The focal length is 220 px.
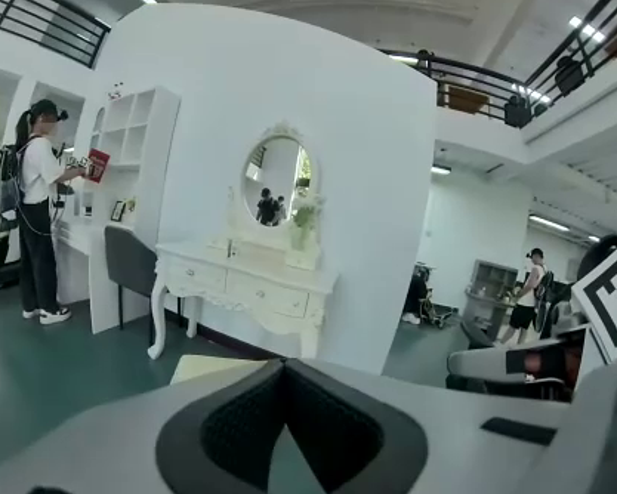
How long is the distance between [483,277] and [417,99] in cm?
368.7

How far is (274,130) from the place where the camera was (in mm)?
1295

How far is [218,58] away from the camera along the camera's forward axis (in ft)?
4.538

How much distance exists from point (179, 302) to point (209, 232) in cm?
62.7

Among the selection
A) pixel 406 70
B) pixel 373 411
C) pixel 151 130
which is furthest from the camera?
pixel 151 130

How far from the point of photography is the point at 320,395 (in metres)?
0.080

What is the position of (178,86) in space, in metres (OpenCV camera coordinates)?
(-1.056, -1.386, 1.469)

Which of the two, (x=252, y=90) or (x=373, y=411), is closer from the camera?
(x=373, y=411)

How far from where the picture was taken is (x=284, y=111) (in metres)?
1.313

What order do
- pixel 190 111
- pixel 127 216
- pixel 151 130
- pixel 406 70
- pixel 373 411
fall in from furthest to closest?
1. pixel 127 216
2. pixel 190 111
3. pixel 151 130
4. pixel 406 70
5. pixel 373 411

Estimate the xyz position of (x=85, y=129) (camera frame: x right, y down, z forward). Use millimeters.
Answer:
(-2251, -1266, 1487)

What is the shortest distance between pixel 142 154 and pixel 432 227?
414.5cm

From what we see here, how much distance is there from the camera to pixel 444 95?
2445 mm

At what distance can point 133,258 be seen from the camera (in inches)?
42.09

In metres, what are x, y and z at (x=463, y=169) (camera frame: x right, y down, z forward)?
(2.781, -1.371, 3.560)

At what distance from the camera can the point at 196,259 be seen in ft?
3.323

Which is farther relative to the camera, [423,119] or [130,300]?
[130,300]

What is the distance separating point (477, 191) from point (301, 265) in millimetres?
3992

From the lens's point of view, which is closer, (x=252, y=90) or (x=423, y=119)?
(x=423, y=119)

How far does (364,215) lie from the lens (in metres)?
1.277

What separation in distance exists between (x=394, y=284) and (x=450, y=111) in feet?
8.182

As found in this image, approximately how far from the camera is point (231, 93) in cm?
137.6

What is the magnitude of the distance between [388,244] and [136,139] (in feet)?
6.379
